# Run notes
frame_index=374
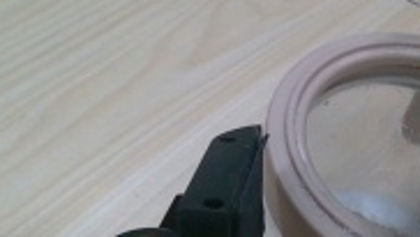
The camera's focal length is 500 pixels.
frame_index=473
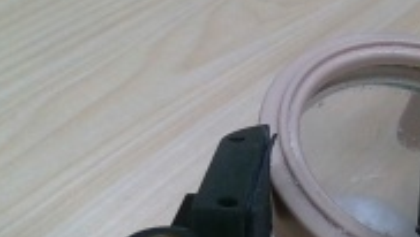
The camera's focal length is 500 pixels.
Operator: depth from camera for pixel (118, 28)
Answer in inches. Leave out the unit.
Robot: 11.4
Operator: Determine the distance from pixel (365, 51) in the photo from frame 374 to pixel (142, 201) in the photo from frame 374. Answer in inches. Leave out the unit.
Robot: 4.8
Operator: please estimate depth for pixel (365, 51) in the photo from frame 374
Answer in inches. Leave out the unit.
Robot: 5.1
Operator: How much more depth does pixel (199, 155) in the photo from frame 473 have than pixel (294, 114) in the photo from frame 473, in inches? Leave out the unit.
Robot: 4.8
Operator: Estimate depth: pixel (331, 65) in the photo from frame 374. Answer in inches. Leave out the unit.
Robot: 4.9
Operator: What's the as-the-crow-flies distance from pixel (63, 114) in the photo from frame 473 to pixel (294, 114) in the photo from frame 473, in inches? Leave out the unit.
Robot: 6.4
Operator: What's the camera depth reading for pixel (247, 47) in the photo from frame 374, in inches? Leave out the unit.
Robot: 11.0
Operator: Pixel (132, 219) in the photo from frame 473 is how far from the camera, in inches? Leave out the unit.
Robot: 8.2
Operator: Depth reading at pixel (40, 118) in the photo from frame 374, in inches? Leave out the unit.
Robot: 9.8
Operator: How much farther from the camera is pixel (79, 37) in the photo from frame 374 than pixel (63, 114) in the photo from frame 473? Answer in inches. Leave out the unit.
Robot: 1.5
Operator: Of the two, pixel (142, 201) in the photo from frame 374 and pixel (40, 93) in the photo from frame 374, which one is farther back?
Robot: pixel (40, 93) in the photo from frame 374
